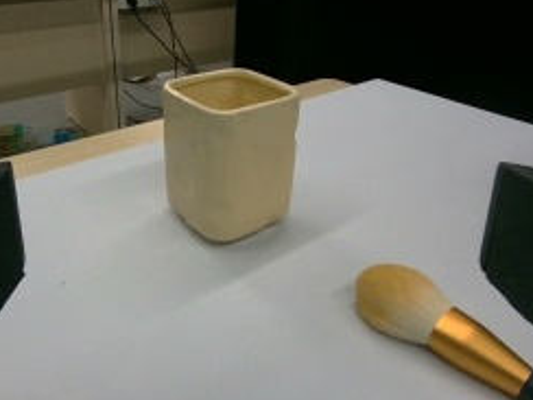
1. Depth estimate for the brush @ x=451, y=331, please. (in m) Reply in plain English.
The distance between the lens and the brush @ x=451, y=331 is 0.255 m.
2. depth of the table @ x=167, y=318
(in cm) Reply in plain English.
From the viewpoint of this photo, the table @ x=167, y=318 is 29.1 cm away.
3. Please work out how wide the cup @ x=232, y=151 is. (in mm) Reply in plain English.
The width across the cup @ x=232, y=151 works out to 99 mm.
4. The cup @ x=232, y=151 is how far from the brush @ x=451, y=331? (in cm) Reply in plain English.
From the brush @ x=451, y=331 to the cup @ x=232, y=151 it is 16.2 cm.
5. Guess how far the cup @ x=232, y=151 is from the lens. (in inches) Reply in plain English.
The range from the camera to the cup @ x=232, y=151 is 12.4 in.
